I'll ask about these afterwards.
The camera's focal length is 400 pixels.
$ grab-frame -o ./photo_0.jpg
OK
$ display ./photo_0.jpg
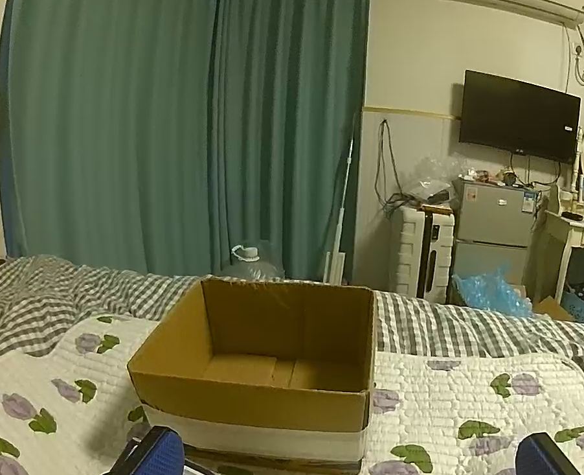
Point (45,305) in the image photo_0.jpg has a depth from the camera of 0.55m.
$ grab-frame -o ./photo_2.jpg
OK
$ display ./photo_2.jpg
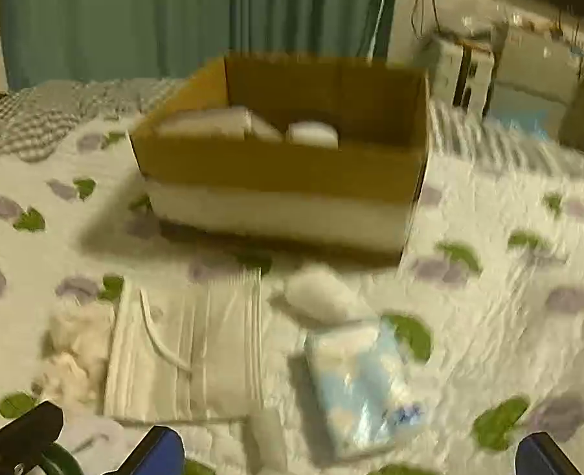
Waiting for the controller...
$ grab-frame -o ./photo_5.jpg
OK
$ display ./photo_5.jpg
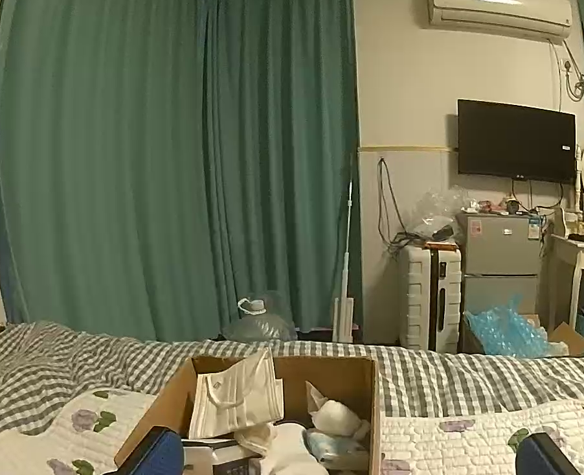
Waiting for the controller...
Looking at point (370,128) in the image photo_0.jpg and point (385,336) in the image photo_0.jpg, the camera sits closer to point (385,336) in the image photo_0.jpg.
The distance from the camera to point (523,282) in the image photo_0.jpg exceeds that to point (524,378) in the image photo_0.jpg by 1.47m.
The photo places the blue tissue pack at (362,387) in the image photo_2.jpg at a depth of 0.20m.
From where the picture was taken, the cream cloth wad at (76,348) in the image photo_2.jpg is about 0.22m away.
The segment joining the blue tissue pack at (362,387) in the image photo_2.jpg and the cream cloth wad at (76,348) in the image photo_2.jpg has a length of 0.18m.
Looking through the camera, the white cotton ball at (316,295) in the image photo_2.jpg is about 0.26m away.
